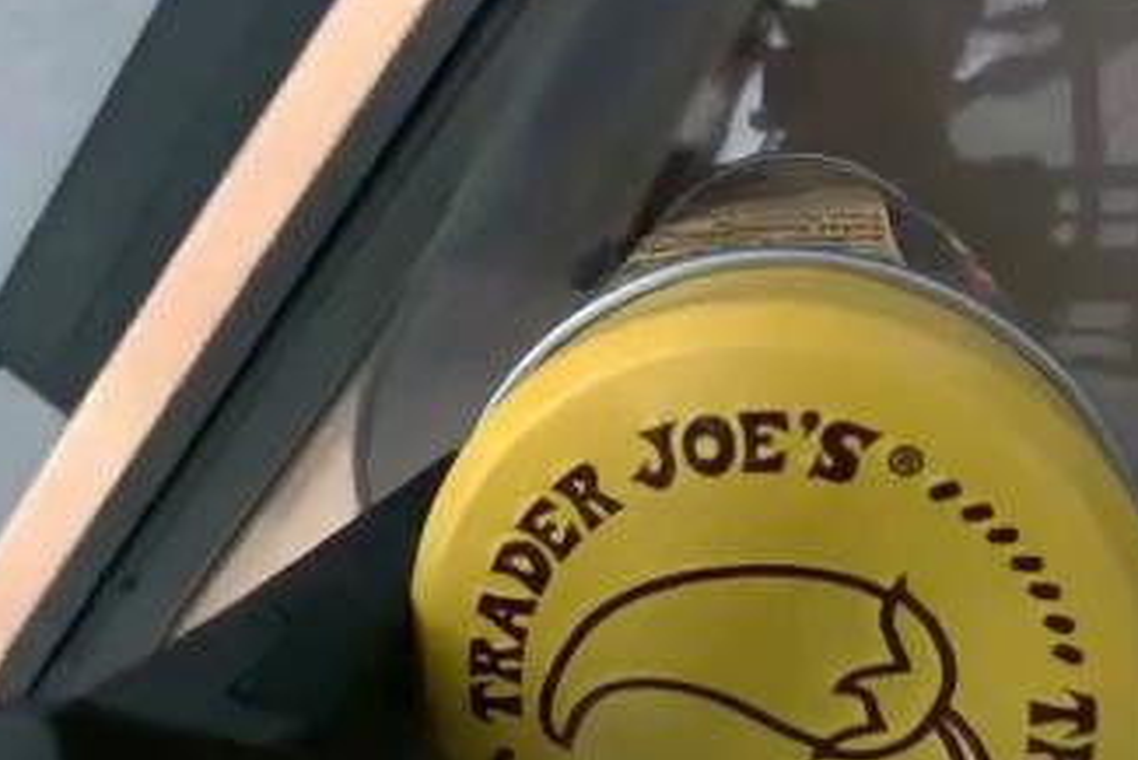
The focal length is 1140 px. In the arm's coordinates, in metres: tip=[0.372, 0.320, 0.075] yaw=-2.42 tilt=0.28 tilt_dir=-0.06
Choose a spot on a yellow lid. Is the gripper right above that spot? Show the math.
Yellow lid: pixel (793, 639)
Going straight down, the gripper lands at: (713, 514)
Offset right in the picture ~ 0.009 m
Offset up in the picture ~ 0.006 m (measured parallel to the ground, though from here the point appears below the landing spot)
Picture right, in the arm's axes = (cos(yaw), sin(yaw)) = (cos(-2.42), sin(-2.42)) = (-0.751, -0.661)
Picture up, in the arm's axes = (-sin(yaw), cos(yaw)) = (0.661, -0.751)
Move = offset right * picture right + offset up * picture up = 0.009 * (-0.751, -0.661) + 0.006 * (0.661, -0.751) = (-0.003, -0.010) m
New position = tip + move = (0.372, 0.320) + (-0.003, -0.010) = (0.369, 0.310) m
Distance to move = sqrt((-0.003)**2 + (-0.010)**2) = 0.010 m
Lined up (within 0.02 m)? 0.010 < 0.02, so yes
